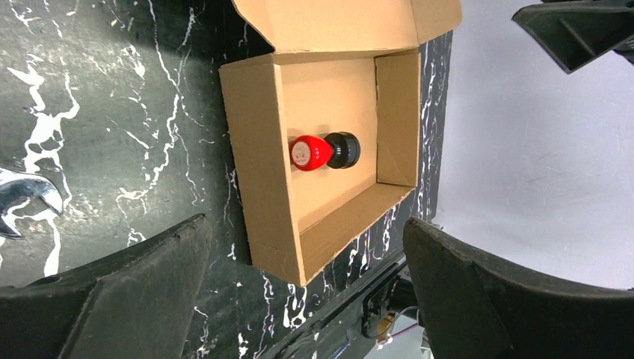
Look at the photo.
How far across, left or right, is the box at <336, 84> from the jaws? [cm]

Probably 3.1 centimeters to the right.

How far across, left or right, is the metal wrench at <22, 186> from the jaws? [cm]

Probably 14.9 centimeters to the left.

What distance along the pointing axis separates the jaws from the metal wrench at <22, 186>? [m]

Roughly 0.023 meters ahead of the tips.

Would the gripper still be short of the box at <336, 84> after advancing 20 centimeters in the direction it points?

Yes

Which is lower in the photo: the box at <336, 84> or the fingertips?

The fingertips are lower in the photo.

